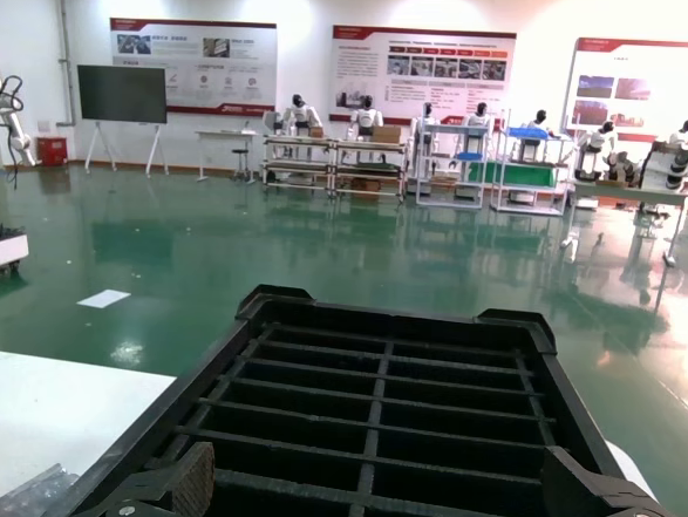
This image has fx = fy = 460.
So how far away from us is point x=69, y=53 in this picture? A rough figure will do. That's 668cm.
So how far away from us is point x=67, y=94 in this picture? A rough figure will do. That's 683cm.
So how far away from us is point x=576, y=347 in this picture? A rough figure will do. That's 243cm.
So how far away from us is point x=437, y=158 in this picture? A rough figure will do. That's 588cm.
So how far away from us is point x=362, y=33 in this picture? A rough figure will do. That's 619cm.
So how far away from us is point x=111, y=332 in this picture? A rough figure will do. That's 236cm.
